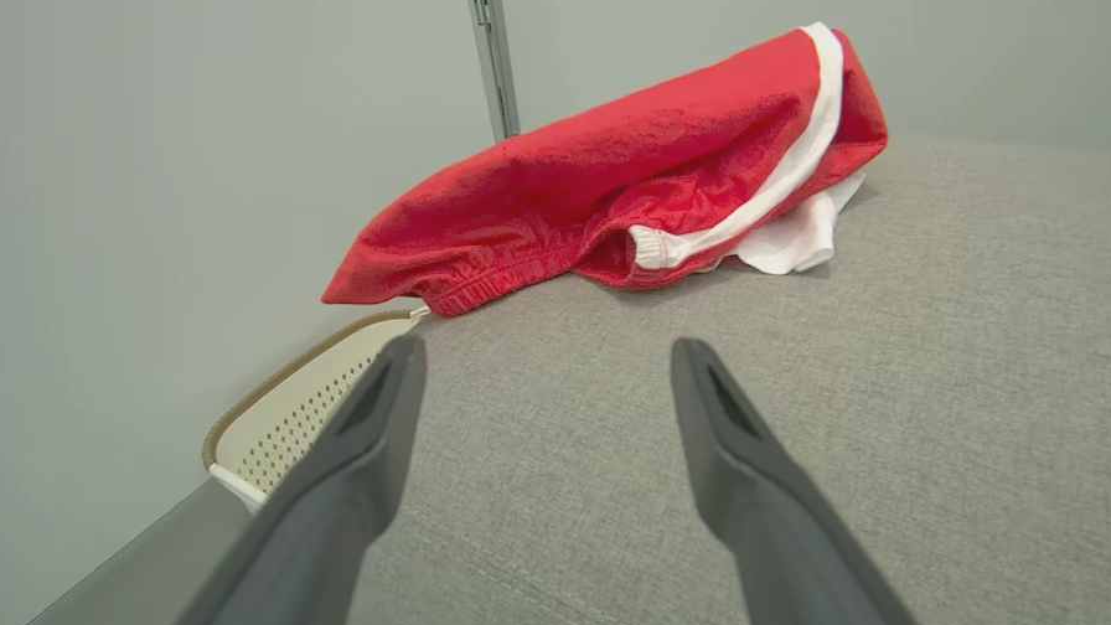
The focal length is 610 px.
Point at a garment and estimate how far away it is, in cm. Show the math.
Location: (621, 196)
Edge pixels: (349, 302), (877, 101)
Apparent size = √((877 − 349)² + (302 − 101)²) = 565 px
Physical size ≈ 34.2 cm
Depth = focal length × physical size ÷ apparent size = 610 × 34.2 ÷ 565 = 36.9 cm
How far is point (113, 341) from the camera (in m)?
0.564
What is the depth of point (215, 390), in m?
0.657
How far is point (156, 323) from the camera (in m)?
0.592
